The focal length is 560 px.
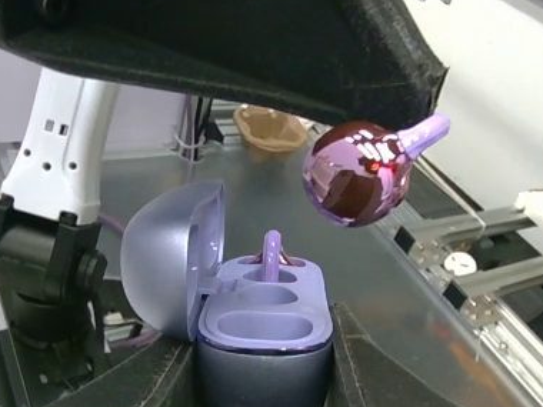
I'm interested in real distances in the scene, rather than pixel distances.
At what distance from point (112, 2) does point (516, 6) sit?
252.1 centimetres

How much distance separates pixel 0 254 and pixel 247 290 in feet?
1.177

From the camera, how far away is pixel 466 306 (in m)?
0.690

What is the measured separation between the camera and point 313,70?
0.101 metres

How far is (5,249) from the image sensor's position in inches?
16.54

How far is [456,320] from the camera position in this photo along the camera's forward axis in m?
0.684

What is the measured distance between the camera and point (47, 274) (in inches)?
16.64

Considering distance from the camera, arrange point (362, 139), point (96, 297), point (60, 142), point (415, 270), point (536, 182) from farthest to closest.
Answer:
point (536, 182) > point (415, 270) > point (96, 297) > point (60, 142) > point (362, 139)

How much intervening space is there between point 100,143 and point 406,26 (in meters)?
0.370

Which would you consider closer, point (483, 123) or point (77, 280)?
point (77, 280)

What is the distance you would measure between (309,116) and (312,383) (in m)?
0.050

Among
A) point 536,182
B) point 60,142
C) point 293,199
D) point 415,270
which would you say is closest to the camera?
point 60,142

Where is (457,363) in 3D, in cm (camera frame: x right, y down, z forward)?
(21.5, 18.4, 62.5)

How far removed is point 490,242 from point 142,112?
21.69 inches

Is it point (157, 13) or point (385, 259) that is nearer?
point (157, 13)

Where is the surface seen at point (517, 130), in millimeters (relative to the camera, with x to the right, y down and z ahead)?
(1033, -305, 2324)

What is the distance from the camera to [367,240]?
30.32 inches

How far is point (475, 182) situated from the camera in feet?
8.336

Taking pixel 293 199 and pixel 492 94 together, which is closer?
pixel 293 199

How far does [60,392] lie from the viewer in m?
0.473

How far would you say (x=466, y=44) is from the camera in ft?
8.178

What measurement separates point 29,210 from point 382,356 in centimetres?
37.9

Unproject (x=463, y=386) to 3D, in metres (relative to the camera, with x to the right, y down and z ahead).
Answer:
(0.214, 0.203, 0.599)
